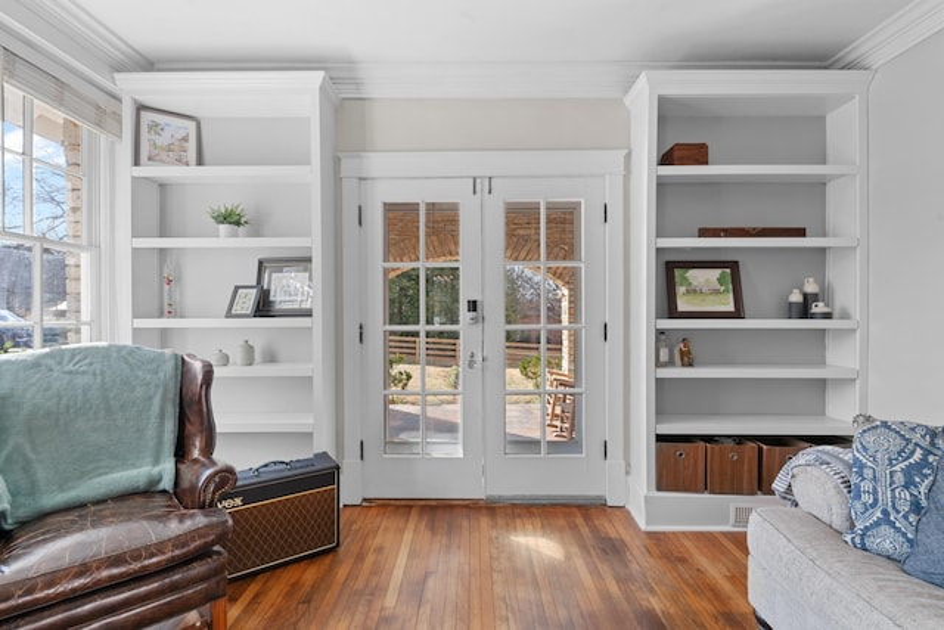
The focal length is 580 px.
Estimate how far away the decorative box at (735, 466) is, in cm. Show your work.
Opposite edges: (732, 439), (732, 495)
Actual span ≈ 30.2 cm
Span in pixels = 495 − 439 = 56 px
Depth = focal length × actual span / span in pixels = 580 × 30.2 / 56 = 312.8 cm
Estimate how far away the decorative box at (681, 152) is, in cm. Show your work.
Opposite edges: (660, 157), (709, 157)
Actual span ≈ 26.9 cm
Span in pixels = 709 − 660 = 49 px
Depth = focal length × actual span / span in pixels = 580 × 26.9 / 49 = 318.4 cm
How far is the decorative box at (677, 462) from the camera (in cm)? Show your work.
Opposite edges: (680, 438), (680, 492)
Actual span ≈ 29.6 cm
Span in pixels = 492 − 438 = 54 px
Depth = focal length × actual span / span in pixels = 580 × 29.6 / 54 = 317.9 cm
